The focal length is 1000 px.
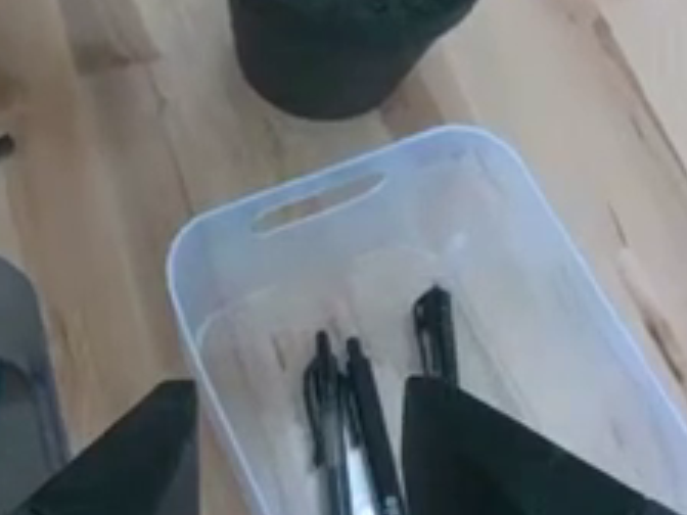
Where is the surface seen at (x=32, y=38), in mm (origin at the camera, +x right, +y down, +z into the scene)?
(-148, -104, 454)

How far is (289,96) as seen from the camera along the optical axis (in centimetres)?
44.2

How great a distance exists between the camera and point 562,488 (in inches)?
3.18

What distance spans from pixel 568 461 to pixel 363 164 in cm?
28.5

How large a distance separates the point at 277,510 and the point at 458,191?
145mm

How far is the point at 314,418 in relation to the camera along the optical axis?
0.398 metres

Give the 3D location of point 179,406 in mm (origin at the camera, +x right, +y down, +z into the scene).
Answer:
(-17, 15, 98)

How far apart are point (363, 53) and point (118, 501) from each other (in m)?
0.335

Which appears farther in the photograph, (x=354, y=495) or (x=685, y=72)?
(x=685, y=72)

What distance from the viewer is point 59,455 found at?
1.238 feet

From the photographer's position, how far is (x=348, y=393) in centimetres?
40.6

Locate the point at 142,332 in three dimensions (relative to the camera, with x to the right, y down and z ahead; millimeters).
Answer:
(-84, 31, 406)

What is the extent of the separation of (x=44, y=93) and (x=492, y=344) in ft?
0.751

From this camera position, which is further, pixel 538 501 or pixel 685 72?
pixel 685 72

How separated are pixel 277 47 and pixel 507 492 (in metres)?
0.342

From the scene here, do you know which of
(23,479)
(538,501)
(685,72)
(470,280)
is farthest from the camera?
(685,72)

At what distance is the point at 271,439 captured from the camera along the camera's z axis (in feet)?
1.301

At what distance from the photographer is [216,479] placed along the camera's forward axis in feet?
1.269

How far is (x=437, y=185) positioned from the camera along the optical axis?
40.3 centimetres

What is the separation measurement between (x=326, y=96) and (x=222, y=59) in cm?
6.5

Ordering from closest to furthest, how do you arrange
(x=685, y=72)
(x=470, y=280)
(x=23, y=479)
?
1. (x=23, y=479)
2. (x=470, y=280)
3. (x=685, y=72)

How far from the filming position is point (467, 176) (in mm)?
399
